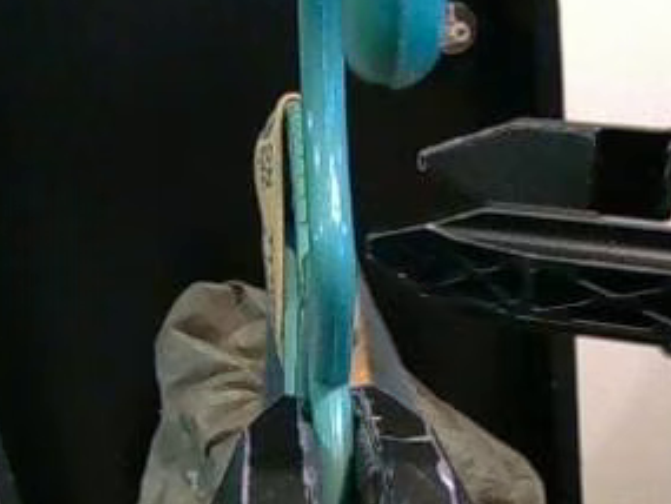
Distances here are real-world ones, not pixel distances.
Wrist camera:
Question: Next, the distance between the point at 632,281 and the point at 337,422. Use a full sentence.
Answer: The direct distance between the point at 632,281 and the point at 337,422 works out to 12.8cm.

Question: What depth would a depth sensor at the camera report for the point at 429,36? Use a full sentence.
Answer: The range from the camera to the point at 429,36 is 8.1cm.

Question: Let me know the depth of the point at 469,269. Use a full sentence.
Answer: In camera coordinates, the point at 469,269 has a depth of 19.5cm.

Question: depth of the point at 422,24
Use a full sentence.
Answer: Along the camera's viewing axis, the point at 422,24 is 8.0cm out.

